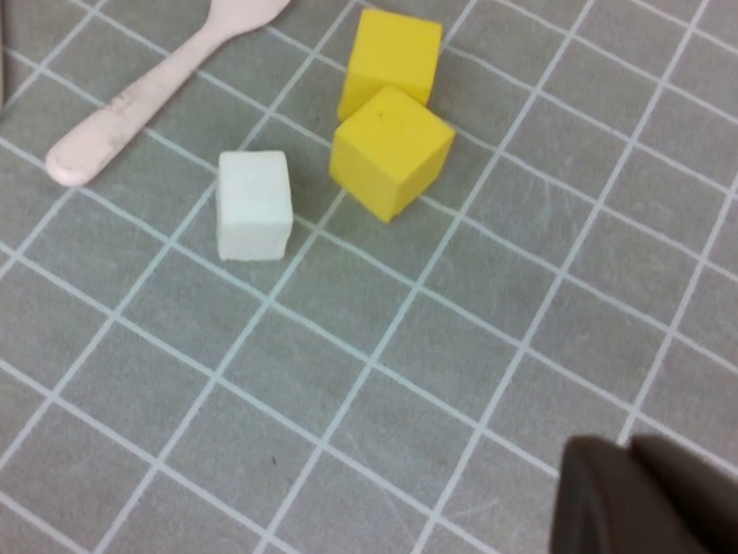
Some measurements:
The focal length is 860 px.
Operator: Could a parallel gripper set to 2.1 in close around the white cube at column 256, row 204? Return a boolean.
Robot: true
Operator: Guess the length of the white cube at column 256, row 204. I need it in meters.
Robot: ~0.046 m
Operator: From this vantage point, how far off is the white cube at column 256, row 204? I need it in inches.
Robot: ~13.2 in
